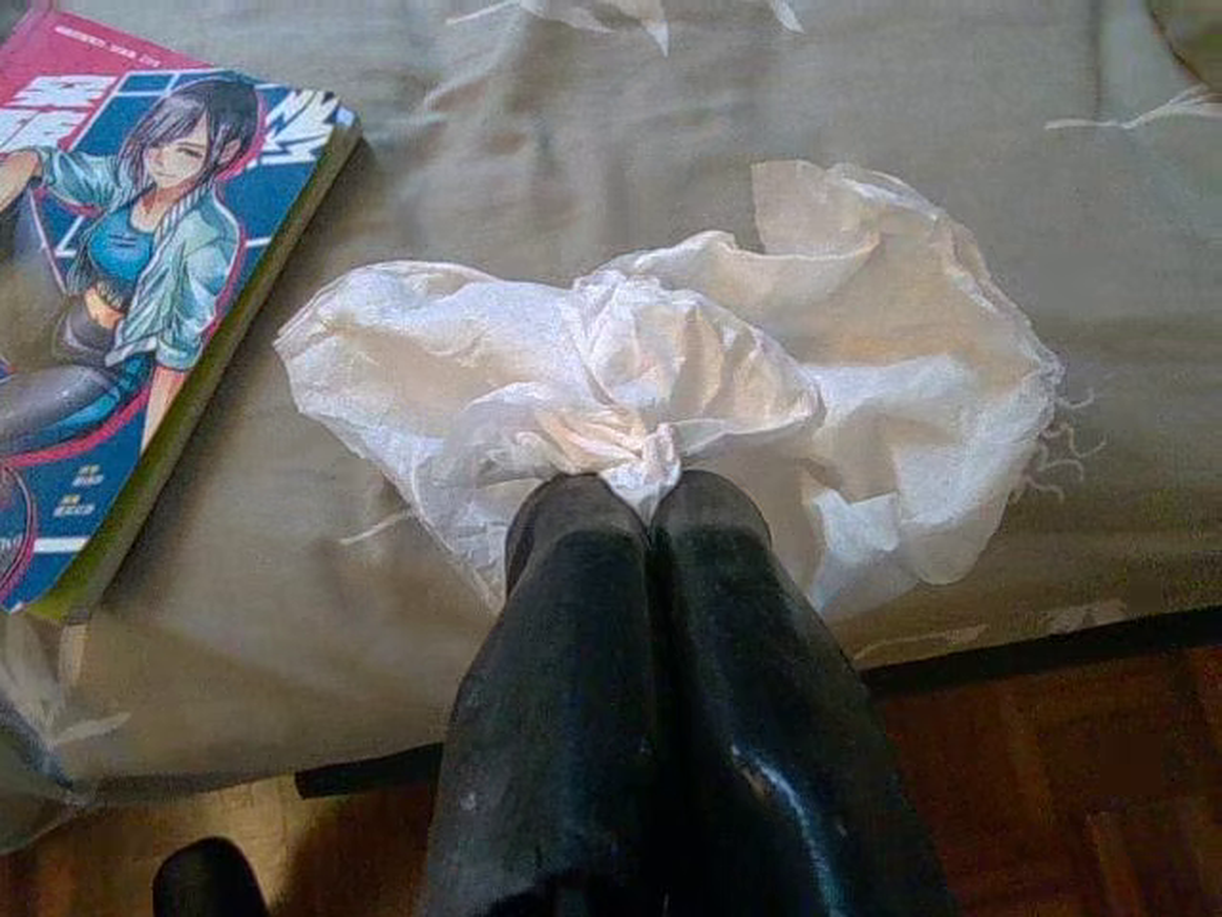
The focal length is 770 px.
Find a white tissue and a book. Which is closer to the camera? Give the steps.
White tissue: pixel (850, 371), depth ~ 12.6 cm
Book: pixel (163, 172), depth ~ 28.9 cm
Comparison: 12.6 < 28.9
Closer to the camera: white tissue
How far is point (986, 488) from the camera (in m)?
0.12
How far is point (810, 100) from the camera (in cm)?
31.7
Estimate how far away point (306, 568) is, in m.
0.28
